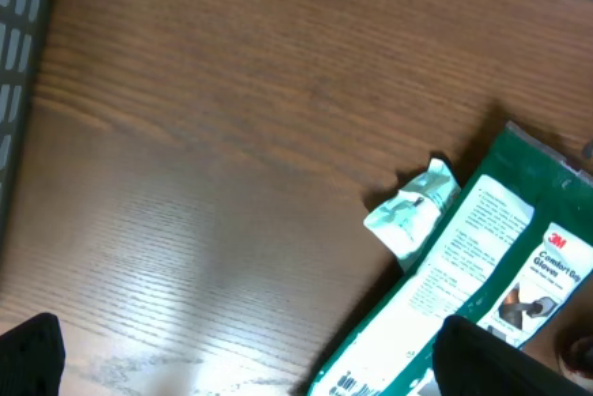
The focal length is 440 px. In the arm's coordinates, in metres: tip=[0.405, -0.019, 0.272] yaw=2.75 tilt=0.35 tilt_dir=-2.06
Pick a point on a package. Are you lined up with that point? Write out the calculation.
Package: at (400, 222)
Spot straight below the gripper: (230, 185)
Gap right in the picture ~ 0.137 m
Gap up in the picture ~ -0.026 m
Picture right, in the arm's axes = (cos(yaw), sin(yaw)) = (cos(2.75), sin(2.75)) = (-0.924, 0.382)
Picture up, in the arm's axes = (-sin(yaw), cos(yaw)) = (-0.382, -0.924)
Move = gap right * picture right + gap up * picture up = 0.137 * (-0.924, 0.382) + (-0.026) * (-0.382, -0.924) = (-0.117, 0.076) m
New position = tip + move = (0.405, -0.019) + (-0.117, 0.076) = (0.288, 0.057) m
Distance to move = sqrt((-0.117)**2 + 0.076**2) = 0.140 m
Lined up (within 0.02 m)? 0.140 >= 0.02, so no
